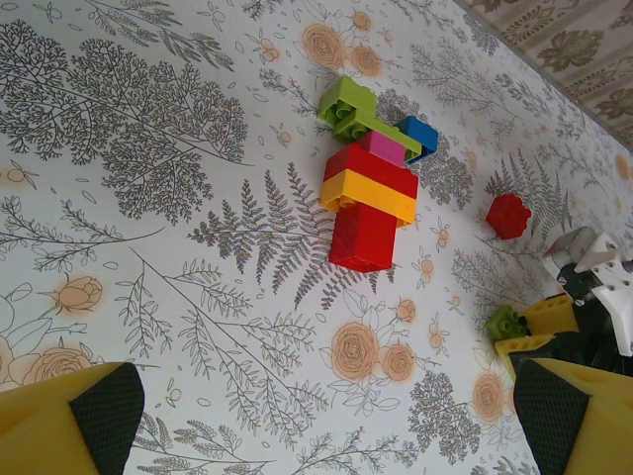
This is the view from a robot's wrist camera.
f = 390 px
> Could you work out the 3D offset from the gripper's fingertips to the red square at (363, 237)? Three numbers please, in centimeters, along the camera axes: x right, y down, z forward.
(2.7, -3.4, 16.3)
